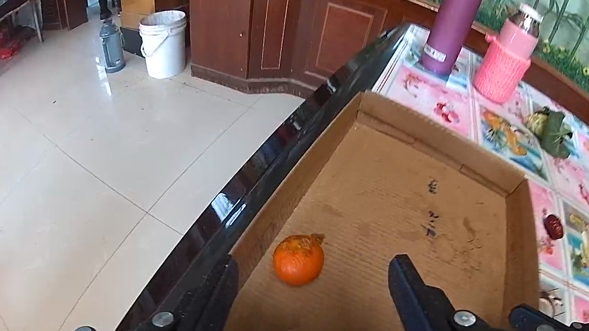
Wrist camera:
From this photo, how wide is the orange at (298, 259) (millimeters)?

32mm

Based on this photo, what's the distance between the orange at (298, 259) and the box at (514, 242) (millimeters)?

207mm

